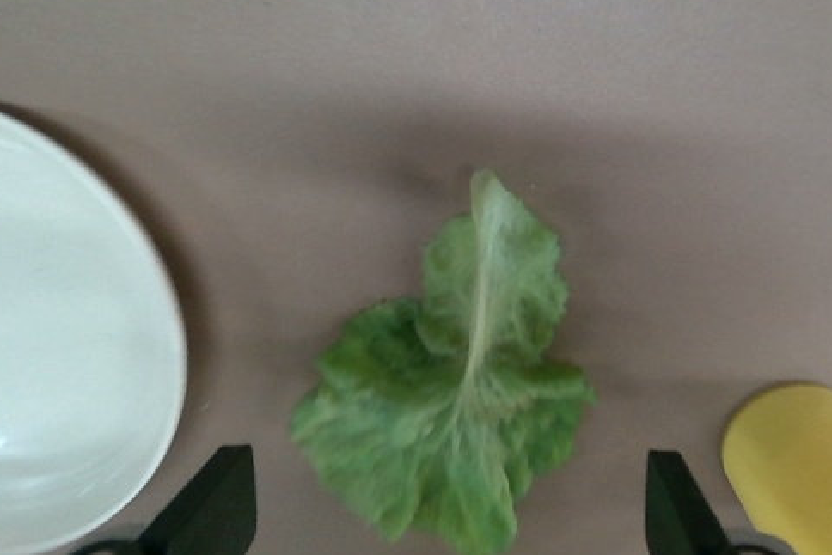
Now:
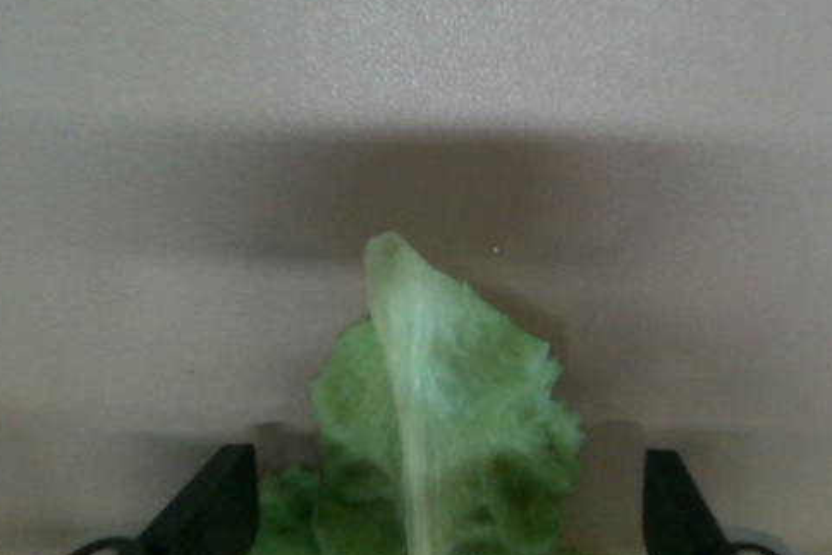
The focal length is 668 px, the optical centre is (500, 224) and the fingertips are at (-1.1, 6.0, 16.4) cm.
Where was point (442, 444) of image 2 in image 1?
[498, 281]
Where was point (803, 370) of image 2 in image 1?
[696, 276]
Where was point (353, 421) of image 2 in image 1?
[445, 270]
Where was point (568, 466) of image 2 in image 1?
[559, 309]
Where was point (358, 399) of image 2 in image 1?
[449, 259]
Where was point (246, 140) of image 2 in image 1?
[405, 110]
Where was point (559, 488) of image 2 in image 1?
[553, 320]
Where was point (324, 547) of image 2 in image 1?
[422, 336]
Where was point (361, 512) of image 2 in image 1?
[443, 321]
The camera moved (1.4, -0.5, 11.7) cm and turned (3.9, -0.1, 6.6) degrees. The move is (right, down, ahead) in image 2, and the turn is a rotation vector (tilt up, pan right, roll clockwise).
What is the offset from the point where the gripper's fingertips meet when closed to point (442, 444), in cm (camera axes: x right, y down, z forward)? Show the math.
Same point in image 1: (498, 281)
Lens distortion: small
With the camera's turn undone = (498, 281) rotated by (-3.9, 0.1, -6.6) degrees = (508, 327)
Parallax in y = 327 − 444 = -117 px
Pixels from centre = 327 − 224 = 103 px
Depth = (focal length × move down − pixels from centre × move ahead) ÷ parallax = (668 × (-0.5) − 103 × 11.7) ÷ (-117) = (-334 − 1205.1) ÷ (-117) = -1539.1 ÷ (-117) = 13.2 cm
Right of the camera = (x − centre x) × depth ÷ focal length = (442 − 500) × 13.2 ÷ 668 = -1.1 cm
Down from the camera = (y − centre y) × depth ÷ focal length = (444 − 224) × 13.2 ÷ 668 = 4.3 cm
From the fingertips = (right, down, depth) − fingertips = (-1.1, 4.3, 13.2) − (-1.1, 6.0, 16.4) = (0.0, -1.7, -3.2) cm
Would closing now pinch that exact spot? no
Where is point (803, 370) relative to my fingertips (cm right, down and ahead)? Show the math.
Same point in image 1: (696, 276)
Lens distortion: small
With the camera's turn undone = (696, 276) rotated by (-3.9, 0.1, -6.6) degrees = (706, 299)
Parallax in x = 706 − 803 = -97 px
Pixels from centre = 706 − 500 = 206 px
Depth = (focal length × move right − pixels from centre × move ahead) ÷ parallax = (668 × 1.4 − 206 × 11.7) ÷ (-97) = (935.2 − 2410.2) ÷ (-97) = -1475 ÷ (-97) = 15.2 cm
Right of the camera = (x − centre x) × depth ÷ focal length = (803 − 500) × 15.2 ÷ 668 = 6.9 cm
Down from the camera = (y − centre y) × depth ÷ focal length = (370 − 224) × 15.2 ÷ 668 = 3.3 cm
From the fingertips = (right, down, depth) − fingertips = (6.9, 3.3, 15.2) − (-1.1, 6.0, 16.4) = (8.0, -2.7, -1.2) cm
Would closing now pinch that exact spot? no
